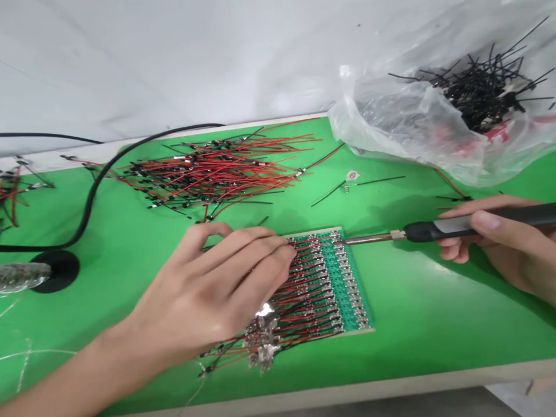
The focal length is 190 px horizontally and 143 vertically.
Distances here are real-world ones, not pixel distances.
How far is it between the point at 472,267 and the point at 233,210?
0.854 feet

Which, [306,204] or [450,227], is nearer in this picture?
[450,227]

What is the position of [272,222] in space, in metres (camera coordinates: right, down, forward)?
(-0.005, 0.021, 0.205)

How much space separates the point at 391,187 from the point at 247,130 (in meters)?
0.190

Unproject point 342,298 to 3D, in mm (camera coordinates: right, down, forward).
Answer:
(62, 114, 168)

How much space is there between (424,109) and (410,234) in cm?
14.1

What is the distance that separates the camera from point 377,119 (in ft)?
0.532

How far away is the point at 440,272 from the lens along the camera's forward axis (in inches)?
6.51

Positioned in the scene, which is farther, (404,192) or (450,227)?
(404,192)

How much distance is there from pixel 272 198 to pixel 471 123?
0.240 meters

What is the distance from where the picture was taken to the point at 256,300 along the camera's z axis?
0.111 m

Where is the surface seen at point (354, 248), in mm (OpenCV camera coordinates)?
(81, 57, 186)

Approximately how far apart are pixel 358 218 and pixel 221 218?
0.496 ft

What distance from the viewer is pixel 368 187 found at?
197mm

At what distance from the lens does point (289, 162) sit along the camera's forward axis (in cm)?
21.7

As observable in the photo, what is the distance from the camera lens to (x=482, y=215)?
0.362ft

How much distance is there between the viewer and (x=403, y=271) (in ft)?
0.563

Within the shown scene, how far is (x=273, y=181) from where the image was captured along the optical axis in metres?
0.210

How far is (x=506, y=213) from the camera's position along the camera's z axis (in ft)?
0.376

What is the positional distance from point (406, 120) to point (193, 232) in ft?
0.692
